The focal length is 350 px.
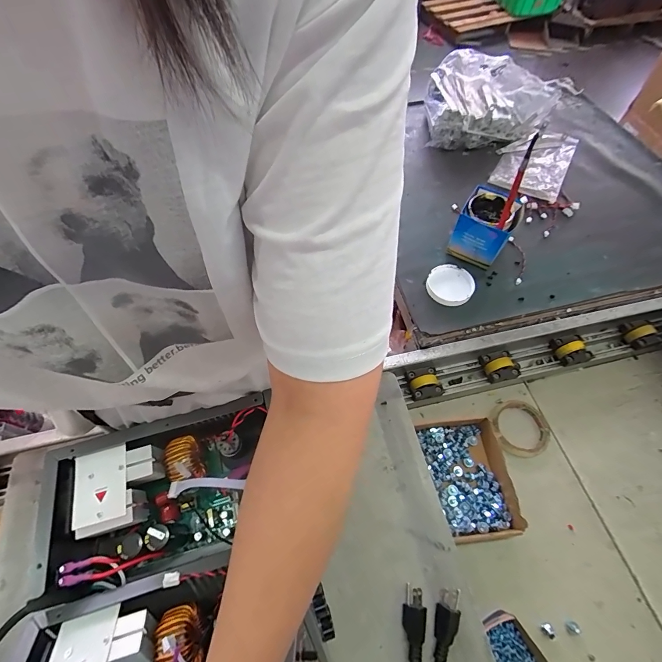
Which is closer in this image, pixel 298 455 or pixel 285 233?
pixel 285 233

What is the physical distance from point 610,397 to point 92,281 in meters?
0.815

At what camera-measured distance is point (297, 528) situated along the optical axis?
0.229 metres

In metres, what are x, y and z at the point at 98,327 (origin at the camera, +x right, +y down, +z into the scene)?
(-0.155, -0.002, 0.233)

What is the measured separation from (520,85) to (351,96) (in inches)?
36.80

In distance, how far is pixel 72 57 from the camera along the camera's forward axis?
0.122 m

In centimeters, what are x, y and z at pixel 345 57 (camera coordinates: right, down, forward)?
(0.6, -11.2, 14.4)

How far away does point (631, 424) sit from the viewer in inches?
25.00

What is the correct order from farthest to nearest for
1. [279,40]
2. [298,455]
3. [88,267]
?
[298,455] → [88,267] → [279,40]

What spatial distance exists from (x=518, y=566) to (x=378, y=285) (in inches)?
21.59

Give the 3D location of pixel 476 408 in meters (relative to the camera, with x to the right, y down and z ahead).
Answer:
(0.264, 0.141, 0.635)

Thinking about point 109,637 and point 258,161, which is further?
point 109,637

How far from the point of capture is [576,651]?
46.5 cm

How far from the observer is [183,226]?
0.171m

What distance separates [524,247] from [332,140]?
701 millimetres

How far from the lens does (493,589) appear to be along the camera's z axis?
1.638 feet

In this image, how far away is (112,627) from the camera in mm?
318

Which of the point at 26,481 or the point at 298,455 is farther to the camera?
the point at 26,481

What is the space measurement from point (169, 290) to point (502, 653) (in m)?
0.595

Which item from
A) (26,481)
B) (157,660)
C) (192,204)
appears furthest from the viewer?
(26,481)

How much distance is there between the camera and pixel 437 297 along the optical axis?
0.655 meters

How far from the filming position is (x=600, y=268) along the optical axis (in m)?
0.700

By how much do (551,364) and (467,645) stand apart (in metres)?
0.459
